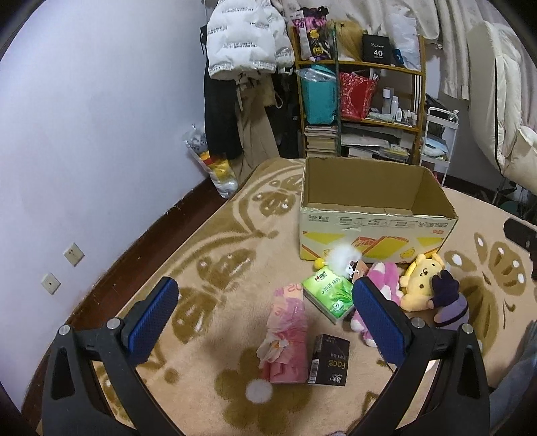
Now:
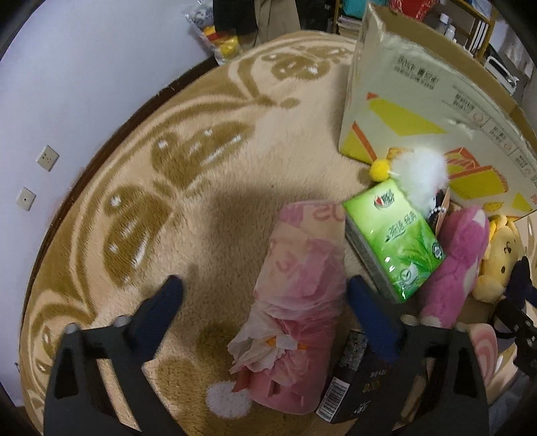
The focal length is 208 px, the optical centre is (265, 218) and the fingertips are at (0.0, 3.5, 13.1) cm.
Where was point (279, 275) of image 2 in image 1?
[276, 317]
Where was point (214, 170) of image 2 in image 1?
[239, 277]
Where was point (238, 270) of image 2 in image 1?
[257, 322]
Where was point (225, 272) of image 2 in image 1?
[251, 323]
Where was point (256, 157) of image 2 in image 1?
[259, 268]
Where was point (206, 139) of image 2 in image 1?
[229, 260]
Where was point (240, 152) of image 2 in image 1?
[250, 267]
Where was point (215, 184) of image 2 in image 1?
[241, 284]
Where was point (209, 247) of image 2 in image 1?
[242, 313]
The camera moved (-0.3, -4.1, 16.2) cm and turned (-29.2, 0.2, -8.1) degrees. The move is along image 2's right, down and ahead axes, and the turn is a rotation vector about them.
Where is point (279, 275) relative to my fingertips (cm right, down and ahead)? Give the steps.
Match in image 1: (276, 317)
Lens distortion: too large to triangulate
Estimated depth ≈ 11.5 cm
Right of the camera = (x - centre x) · depth / focal length = (279 - 265) · 11.5 / 208 = 0.8 cm
Down from the camera = (y - centre y) · depth / focal length = (275 - 218) · 11.5 / 208 = 3.2 cm
Offset = (right, down, depth) - fingertips = (0.8, 3.2, 11.5) - (0.0, 3.5, 13.1) = (0.8, -0.3, -1.6) cm
Between the fingers? yes
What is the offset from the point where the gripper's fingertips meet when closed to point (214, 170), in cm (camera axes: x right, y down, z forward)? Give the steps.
Match in image 1: (239, 277)
Lens distortion: small
Corrected for the turn = (239, 277) rotated by (29.2, -0.2, 8.1) degrees = (238, 165)
Disparity in x = 238 - 214 = 24 px
Pixels from centre = 238 - 265 = -27 px
Depth = (focal length · move right - pixels from centre · move ahead) / disparity = (208 · (-0.3) - (-27) · 16.2) / 24 = (-62.4 - (-437.4)) / 24 = 375 / 24 = 15.6 cm
Right of the camera ≈ -4.0 cm
Down from the camera ≈ -3.8 cm
Offset = (right, down, depth) - fingertips = (-4.0, -3.8, 15.6) - (0.0, 3.5, 13.1) = (-4.0, -7.3, 2.5) cm
Between the fingers? no
